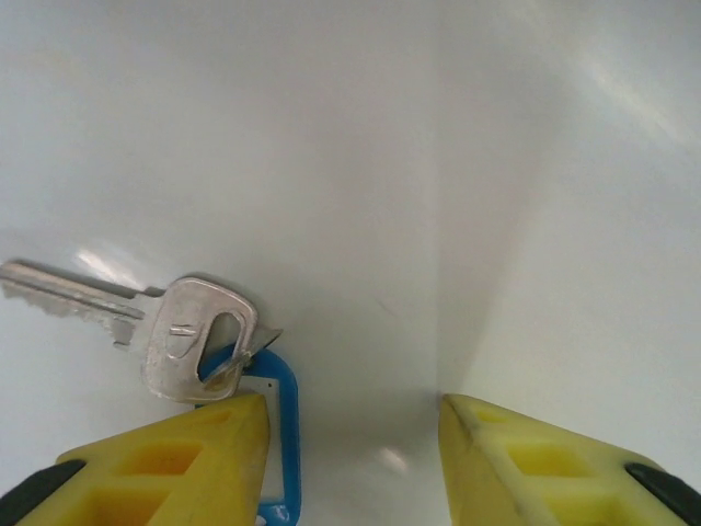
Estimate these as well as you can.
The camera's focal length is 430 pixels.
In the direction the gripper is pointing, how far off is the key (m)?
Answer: 0.005 m
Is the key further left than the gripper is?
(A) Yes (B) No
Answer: A
